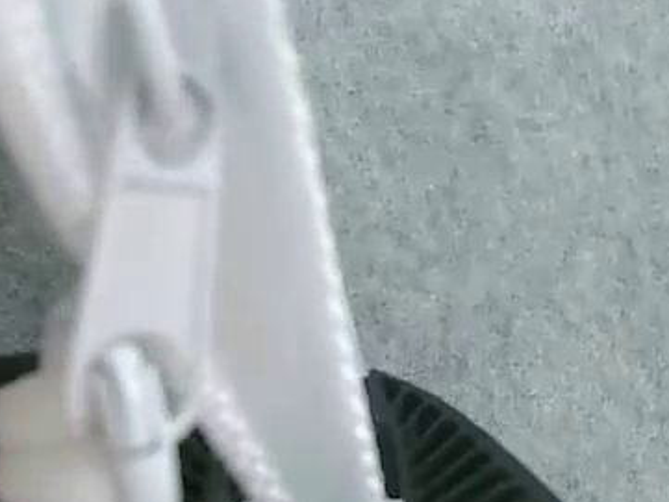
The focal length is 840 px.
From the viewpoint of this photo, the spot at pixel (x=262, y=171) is 8.3 centimetres away.
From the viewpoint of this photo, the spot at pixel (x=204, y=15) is 8.0 centimetres away.
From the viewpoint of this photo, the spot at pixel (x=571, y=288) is 33.9 centimetres away.
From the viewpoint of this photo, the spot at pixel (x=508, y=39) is 34.2 centimetres away.
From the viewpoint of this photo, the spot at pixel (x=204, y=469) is 10.4 centimetres away.
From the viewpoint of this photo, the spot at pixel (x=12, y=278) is 24.6 centimetres away.
